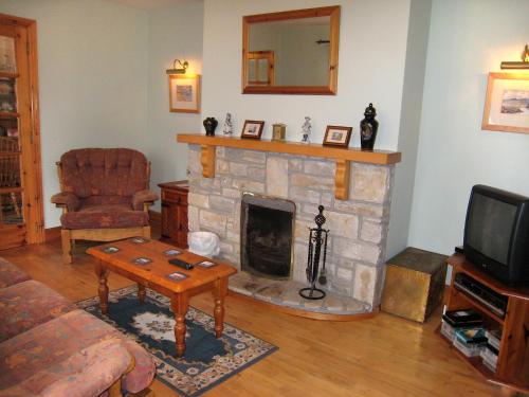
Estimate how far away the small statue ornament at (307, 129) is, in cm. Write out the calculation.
Endpoints: (306, 116), (306, 142)
Actual size ~ 20.3 cm
Apparent size = 142 - 116 = 26 px
Focal length ~ 450 px
Distance = focal length * actual size / apparent size = 450 * 20.3 / 26 = 351.3 cm
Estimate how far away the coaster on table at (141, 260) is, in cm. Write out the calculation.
Endpoints: (133, 260), (151, 261)
Actual size ~ 11.5 cm
Apparent size = sqrt((151 - 133)**2 + (261 - 260)**2) = 18 px
Distance = focal length * actual size / apparent size = 450 * 11.5 / 18 = 287.5 cm
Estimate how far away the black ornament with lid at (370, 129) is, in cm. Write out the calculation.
Endpoints: (369, 103), (369, 150)
Actual size ~ 33.0 cm
Apparent size = 150 - 103 = 47 px
Distance = focal length * actual size / apparent size = 450 * 33.0 / 47 = 316.0 cm
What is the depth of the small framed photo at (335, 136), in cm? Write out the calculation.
Endpoints: (324, 136), (351, 136)
Actual size ~ 20.1 cm
Apparent size = 351 - 324 = 27 px
Distance = focal length * actual size / apparent size = 450 * 20.1 / 27 = 335.0 cm
